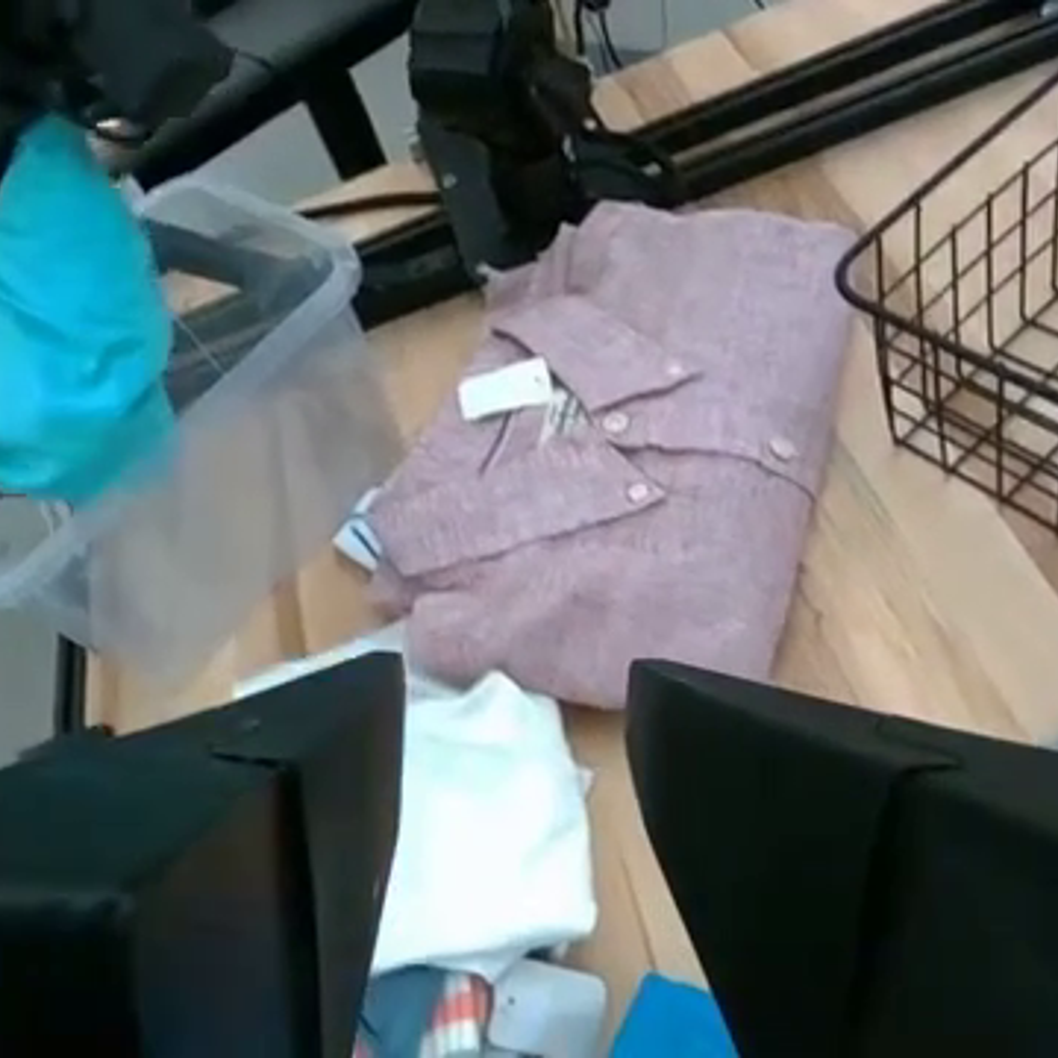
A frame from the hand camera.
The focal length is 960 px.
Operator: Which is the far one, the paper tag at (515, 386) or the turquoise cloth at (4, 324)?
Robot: the paper tag
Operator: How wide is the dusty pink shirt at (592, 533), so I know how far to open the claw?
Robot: 0.196 metres
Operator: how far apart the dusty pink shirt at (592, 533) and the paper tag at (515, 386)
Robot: 0.113 metres
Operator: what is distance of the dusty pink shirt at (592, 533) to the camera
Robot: 0.445 metres
